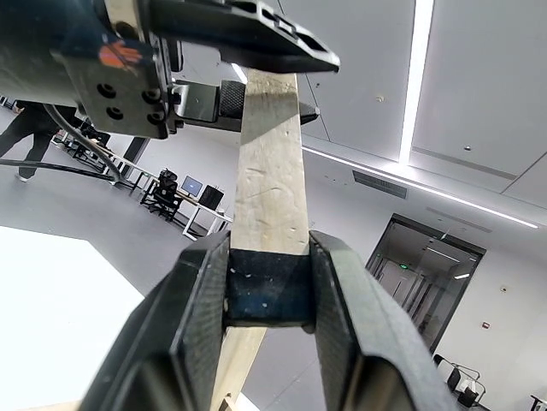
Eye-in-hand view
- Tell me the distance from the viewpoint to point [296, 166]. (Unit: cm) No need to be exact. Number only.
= 12
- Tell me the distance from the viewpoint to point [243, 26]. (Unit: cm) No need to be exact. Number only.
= 10
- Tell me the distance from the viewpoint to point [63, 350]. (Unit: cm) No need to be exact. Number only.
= 36
